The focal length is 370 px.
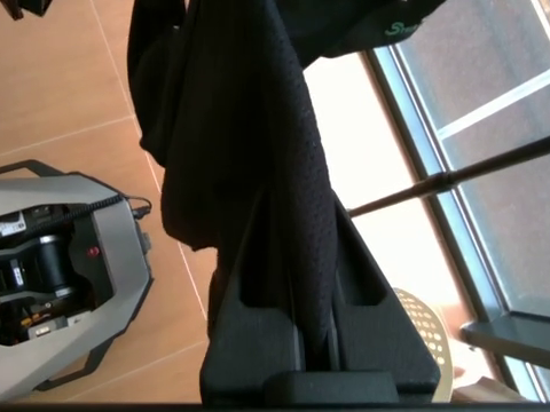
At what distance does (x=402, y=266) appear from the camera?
145.8cm

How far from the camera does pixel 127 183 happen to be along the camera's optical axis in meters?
1.281

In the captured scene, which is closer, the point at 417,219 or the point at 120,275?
the point at 120,275

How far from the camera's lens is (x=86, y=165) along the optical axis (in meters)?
1.259

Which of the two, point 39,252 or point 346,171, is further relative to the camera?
point 346,171

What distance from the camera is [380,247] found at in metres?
1.449

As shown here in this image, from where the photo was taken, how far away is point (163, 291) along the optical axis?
1.290 m

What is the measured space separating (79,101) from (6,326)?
2.524 feet

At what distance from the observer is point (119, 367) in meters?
1.234

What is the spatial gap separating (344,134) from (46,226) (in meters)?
1.084

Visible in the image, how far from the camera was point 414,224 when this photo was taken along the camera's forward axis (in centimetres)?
148.8

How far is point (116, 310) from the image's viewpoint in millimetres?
978

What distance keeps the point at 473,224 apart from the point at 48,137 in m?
1.624

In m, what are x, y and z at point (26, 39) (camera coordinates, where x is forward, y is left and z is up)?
(1.279, 0.886, 0.596)

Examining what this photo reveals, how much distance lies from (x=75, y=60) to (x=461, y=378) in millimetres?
1686

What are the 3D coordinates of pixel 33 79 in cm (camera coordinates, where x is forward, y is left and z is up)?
(126.4, 85.1, 44.6)

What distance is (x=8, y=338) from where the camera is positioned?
100.2 centimetres

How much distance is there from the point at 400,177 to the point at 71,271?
1.221m

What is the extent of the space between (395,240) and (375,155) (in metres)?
0.352

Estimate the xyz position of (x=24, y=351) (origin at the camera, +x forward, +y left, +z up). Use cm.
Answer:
(91.8, 64.5, -37.6)
